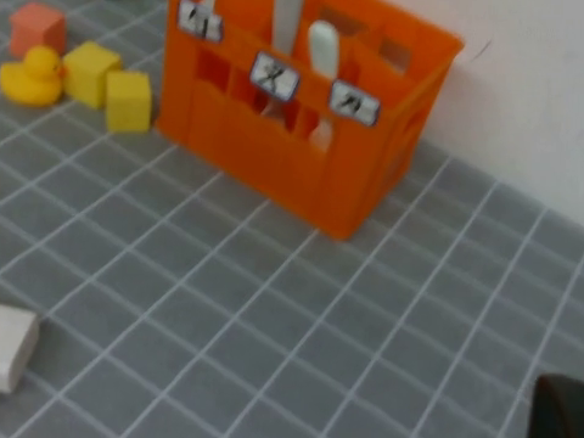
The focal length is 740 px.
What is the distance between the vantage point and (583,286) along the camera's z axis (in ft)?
2.107

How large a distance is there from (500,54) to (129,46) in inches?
13.97

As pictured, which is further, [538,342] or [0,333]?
[538,342]

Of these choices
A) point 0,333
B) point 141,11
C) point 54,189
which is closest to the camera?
point 0,333

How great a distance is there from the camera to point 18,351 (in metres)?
0.441

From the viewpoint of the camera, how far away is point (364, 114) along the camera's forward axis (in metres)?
0.521

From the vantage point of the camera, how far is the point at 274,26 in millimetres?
582

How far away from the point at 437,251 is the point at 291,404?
20.9cm

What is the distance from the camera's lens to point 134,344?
0.498 metres

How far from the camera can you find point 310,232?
612 mm

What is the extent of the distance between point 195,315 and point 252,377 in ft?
0.203

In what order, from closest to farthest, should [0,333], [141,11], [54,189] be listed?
[0,333] → [54,189] → [141,11]

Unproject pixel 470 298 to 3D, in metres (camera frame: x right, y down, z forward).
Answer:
(0.145, 0.065, 0.602)

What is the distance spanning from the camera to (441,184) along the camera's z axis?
69.7cm

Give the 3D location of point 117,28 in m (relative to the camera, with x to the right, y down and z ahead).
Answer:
(-0.177, -0.193, 0.754)

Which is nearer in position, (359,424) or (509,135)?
(359,424)

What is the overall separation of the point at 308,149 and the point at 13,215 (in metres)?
0.227

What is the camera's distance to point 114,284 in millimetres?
530

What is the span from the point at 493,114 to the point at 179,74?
0.291m

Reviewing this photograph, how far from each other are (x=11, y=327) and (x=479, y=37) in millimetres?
454

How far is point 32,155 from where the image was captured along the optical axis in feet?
1.975

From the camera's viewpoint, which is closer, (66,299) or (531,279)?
(66,299)

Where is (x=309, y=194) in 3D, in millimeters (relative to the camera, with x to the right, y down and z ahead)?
(14, -20, 596)
